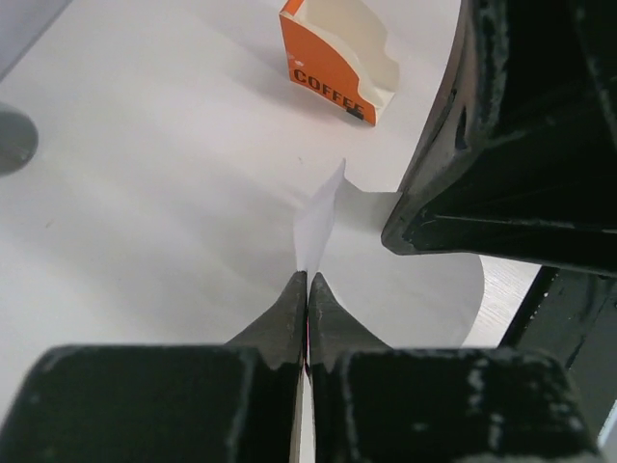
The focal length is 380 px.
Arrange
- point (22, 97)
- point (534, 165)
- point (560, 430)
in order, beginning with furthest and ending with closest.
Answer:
point (22, 97) → point (534, 165) → point (560, 430)

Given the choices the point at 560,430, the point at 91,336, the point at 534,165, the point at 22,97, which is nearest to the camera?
the point at 560,430

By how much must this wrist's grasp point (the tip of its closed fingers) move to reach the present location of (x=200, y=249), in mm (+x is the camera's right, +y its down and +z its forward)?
(-131, 0, 297)

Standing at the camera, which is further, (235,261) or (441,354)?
(235,261)

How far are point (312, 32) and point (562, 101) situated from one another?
0.352 m

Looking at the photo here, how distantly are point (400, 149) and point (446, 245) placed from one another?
1.191 feet

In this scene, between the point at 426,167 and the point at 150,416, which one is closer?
the point at 150,416

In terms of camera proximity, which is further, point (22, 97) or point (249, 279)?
point (22, 97)

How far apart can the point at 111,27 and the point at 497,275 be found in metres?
0.590

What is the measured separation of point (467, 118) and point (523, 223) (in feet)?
0.143

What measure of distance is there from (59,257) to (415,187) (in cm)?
47.3

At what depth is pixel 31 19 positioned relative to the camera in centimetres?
48.4

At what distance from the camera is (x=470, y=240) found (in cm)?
12.2

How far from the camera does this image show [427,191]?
9.9 cm

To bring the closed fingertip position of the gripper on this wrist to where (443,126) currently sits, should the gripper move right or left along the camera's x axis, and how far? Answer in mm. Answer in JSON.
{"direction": "right", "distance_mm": 33}

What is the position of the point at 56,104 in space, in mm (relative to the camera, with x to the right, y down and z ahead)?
(-328, -167, 478)

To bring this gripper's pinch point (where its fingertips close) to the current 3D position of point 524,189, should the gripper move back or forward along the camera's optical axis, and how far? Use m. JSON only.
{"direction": "back", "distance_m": 0.055}

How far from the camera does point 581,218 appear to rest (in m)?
0.087

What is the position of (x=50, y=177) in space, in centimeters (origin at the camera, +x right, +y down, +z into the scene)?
(-32.3, -7.1, 46.1)

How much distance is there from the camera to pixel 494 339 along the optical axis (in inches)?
16.96

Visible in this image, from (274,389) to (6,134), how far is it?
58.1 centimetres

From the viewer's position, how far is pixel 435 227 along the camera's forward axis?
0.122 metres

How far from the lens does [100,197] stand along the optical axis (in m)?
0.457

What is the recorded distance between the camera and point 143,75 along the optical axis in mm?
486

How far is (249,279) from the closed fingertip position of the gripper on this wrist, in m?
0.302

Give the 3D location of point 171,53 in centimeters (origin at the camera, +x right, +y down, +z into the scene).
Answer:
(-18.5, -23.8, 49.2)

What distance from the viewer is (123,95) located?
18.95 inches
